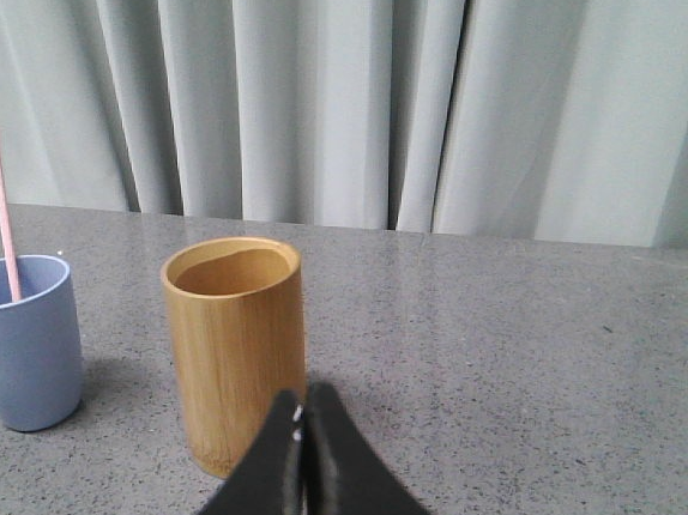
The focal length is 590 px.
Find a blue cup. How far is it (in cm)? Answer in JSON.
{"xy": [20, 346], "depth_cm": 36.7}
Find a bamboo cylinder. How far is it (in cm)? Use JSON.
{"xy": [228, 280], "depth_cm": 38.0}
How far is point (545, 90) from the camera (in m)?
0.639
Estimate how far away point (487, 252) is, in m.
0.649
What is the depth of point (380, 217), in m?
0.719
